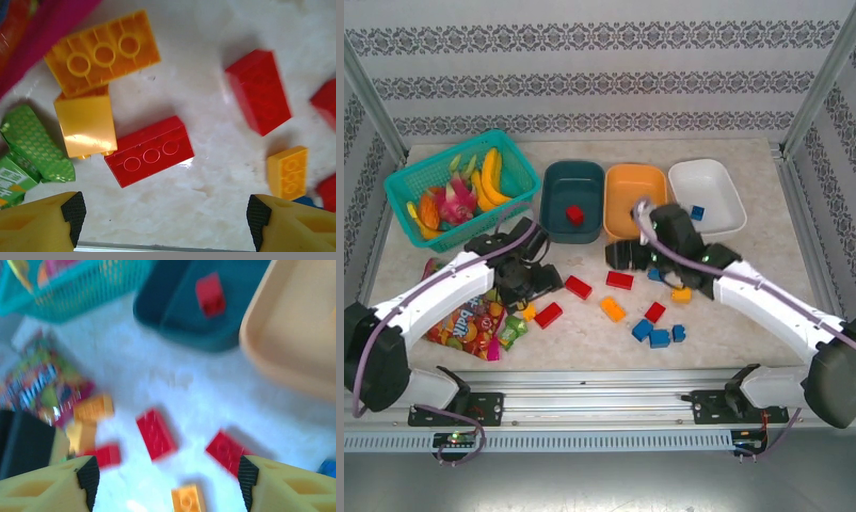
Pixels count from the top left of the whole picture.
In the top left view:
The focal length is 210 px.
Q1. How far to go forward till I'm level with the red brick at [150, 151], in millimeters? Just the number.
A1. 64

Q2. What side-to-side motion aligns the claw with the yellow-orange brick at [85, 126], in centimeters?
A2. 5.0 to the left

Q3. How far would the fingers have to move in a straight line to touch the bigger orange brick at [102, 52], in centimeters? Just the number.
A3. 9.2

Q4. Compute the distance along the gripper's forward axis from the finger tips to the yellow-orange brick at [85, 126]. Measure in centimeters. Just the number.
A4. 4.5

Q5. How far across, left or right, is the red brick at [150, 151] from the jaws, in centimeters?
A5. 1.2 to the left

